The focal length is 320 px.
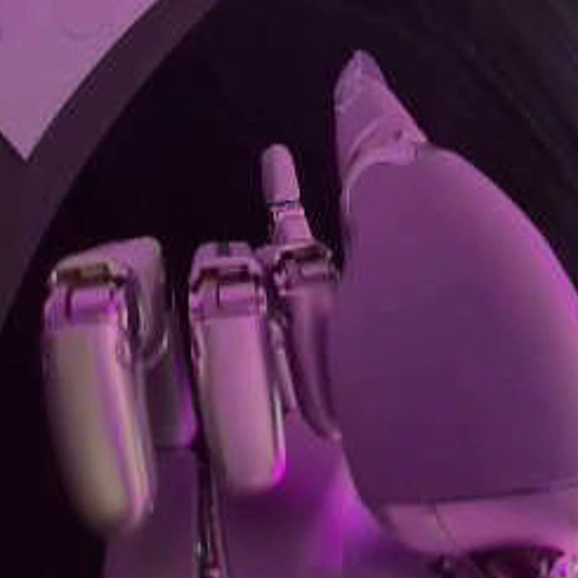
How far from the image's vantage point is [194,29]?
305mm

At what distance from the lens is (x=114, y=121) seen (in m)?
0.275

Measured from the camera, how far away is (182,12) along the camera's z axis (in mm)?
269

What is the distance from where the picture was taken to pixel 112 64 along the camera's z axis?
227 millimetres
